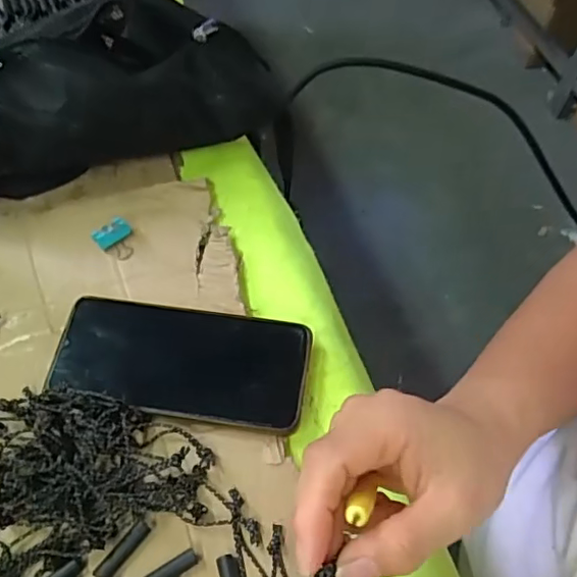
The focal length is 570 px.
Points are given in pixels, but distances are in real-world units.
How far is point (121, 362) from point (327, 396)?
0.135m

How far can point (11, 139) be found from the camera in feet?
1.299

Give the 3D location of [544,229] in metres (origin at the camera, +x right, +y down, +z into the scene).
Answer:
(0.612, -0.135, 1.423)

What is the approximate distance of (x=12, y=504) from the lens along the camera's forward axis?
30.6 centimetres

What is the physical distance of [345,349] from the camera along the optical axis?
39.5cm

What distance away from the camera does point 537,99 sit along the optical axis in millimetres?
1665

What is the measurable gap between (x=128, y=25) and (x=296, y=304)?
226 mm

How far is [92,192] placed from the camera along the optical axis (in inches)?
17.80

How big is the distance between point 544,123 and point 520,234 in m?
0.408

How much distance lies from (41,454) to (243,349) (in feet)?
0.449

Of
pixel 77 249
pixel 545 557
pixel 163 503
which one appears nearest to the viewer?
pixel 163 503

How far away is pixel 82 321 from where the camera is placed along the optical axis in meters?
0.372

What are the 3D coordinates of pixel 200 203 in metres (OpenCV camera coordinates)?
(-0.069, -0.063, 0.439)

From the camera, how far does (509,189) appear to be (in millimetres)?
1499

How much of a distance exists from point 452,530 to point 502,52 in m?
1.907

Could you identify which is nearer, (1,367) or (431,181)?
(1,367)

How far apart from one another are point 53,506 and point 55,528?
0.012 m

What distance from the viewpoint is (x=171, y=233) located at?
16.67 inches

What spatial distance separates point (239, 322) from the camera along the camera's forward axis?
37.6 centimetres

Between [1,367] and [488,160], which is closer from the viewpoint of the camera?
[1,367]

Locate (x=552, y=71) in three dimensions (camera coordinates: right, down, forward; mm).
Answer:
(732, -598, 1697)

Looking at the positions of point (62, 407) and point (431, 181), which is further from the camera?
point (431, 181)

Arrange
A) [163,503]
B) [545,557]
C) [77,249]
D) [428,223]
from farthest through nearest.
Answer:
[428,223]
[77,249]
[545,557]
[163,503]
